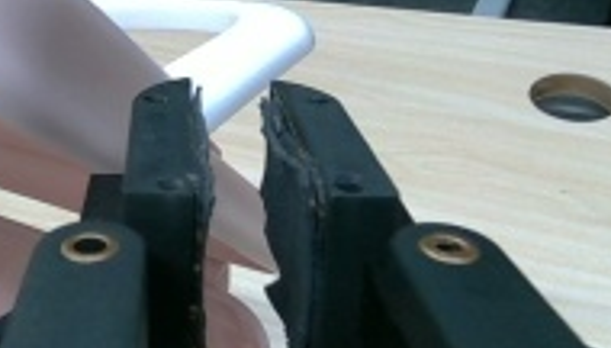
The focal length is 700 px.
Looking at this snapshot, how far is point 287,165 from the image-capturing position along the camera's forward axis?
0.093 metres

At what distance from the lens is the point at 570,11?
164.1 cm

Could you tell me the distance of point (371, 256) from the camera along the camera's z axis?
3.19 inches

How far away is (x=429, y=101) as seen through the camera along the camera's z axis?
474mm

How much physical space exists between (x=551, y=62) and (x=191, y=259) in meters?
0.462

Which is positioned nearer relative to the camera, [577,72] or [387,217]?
[387,217]

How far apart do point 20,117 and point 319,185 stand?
0.128ft

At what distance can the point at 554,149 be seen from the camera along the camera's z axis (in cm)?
43.3

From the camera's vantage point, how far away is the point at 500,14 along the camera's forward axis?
1.615 m

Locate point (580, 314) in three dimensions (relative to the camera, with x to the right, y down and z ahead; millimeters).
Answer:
(121, 61, 353)

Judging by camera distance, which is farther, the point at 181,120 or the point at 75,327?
the point at 181,120

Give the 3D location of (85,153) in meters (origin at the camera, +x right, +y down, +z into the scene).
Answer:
(-0.032, -0.003, 0.099)

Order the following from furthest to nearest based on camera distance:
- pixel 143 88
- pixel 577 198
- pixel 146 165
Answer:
pixel 577 198 → pixel 143 88 → pixel 146 165

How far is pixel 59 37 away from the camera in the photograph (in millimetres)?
88

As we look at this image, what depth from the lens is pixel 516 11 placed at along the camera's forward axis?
5.442 ft

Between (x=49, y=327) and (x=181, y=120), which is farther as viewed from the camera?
(x=181, y=120)

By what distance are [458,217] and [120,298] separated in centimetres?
35.1

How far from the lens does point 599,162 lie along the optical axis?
42.5 cm

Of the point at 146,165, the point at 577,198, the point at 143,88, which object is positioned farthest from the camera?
the point at 577,198

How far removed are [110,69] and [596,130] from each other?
1.296 feet

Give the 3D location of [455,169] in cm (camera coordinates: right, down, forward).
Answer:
(8.3, -0.4, 42.6)

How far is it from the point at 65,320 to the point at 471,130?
1.352 ft
